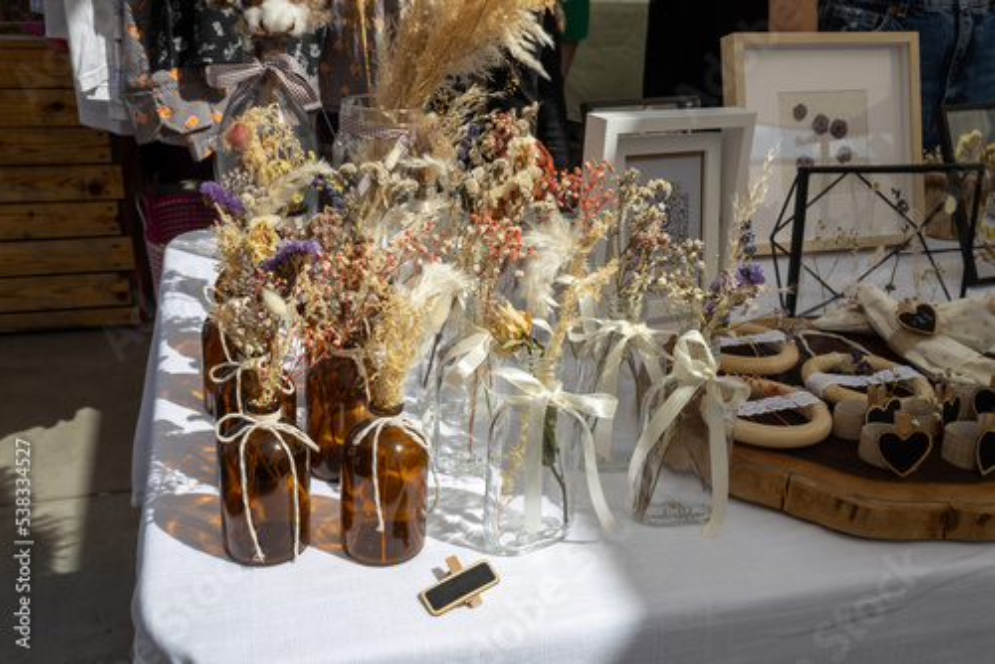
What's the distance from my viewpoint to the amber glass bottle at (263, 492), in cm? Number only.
109.2

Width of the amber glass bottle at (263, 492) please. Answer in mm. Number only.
68

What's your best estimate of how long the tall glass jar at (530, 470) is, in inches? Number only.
6.2

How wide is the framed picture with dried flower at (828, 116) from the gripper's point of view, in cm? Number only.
25.9

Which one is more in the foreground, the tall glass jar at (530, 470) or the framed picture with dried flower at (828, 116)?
tall glass jar

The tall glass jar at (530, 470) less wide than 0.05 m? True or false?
false

